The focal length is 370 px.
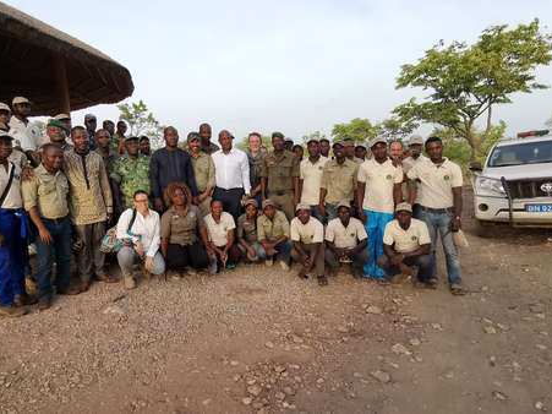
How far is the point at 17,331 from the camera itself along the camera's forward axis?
3.16m

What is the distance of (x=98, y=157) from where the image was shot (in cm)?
410

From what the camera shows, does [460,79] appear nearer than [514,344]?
No

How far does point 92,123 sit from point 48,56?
8.93ft

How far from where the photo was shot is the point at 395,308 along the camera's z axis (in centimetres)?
386

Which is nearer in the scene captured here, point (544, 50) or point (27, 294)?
point (27, 294)

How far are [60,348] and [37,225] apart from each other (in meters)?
1.29

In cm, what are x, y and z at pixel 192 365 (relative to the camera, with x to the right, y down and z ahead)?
(-64, 120, 275)

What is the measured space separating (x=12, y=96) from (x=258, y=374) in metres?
11.5

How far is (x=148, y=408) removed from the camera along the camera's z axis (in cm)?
227

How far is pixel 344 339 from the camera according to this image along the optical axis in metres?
3.23

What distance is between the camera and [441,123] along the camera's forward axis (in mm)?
18890

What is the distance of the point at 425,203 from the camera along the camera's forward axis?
14.6 ft

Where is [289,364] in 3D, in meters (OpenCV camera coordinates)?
(0.09, 1.19, 2.82)

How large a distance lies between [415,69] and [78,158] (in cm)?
1753

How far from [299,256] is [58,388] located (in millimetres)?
3014

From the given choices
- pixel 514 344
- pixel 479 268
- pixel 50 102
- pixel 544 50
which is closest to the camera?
pixel 514 344

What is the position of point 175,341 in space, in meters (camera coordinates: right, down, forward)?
(-0.87, 1.15, 3.11)

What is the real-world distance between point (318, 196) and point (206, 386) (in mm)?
3175

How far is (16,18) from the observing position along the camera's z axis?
4530 millimetres

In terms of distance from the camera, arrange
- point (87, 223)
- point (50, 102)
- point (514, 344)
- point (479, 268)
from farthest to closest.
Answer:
point (50, 102) > point (479, 268) > point (87, 223) > point (514, 344)

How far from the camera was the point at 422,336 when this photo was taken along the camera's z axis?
10.9 ft
